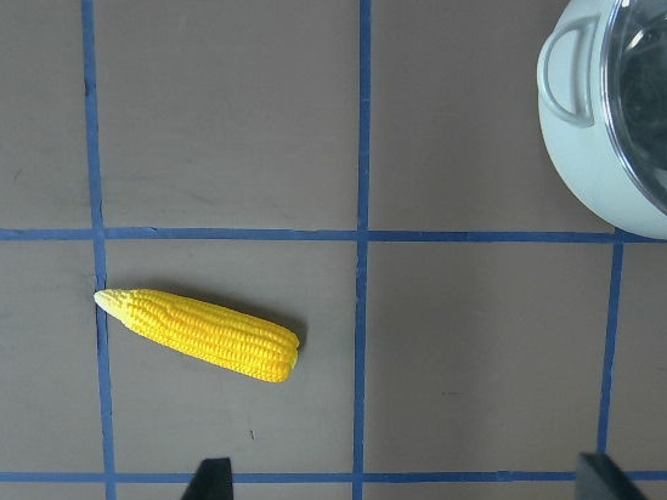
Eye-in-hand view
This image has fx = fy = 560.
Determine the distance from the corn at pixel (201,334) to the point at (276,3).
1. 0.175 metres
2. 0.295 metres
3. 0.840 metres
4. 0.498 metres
2
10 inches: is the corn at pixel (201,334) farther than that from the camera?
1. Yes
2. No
1
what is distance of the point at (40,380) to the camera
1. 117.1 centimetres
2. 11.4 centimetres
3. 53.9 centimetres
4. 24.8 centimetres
3
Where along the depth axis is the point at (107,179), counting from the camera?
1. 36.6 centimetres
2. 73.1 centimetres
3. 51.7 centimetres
3
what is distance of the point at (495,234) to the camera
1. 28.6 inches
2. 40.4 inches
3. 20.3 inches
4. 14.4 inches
3
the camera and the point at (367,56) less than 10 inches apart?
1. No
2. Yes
1
